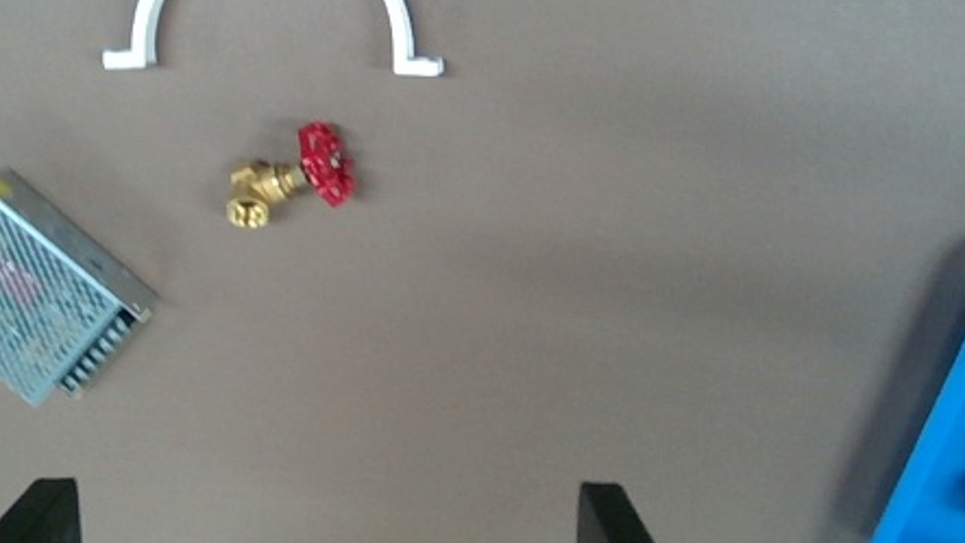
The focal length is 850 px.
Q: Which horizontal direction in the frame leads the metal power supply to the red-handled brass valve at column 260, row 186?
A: right
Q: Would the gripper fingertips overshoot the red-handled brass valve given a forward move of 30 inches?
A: yes
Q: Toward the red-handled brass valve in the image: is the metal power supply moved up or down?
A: up
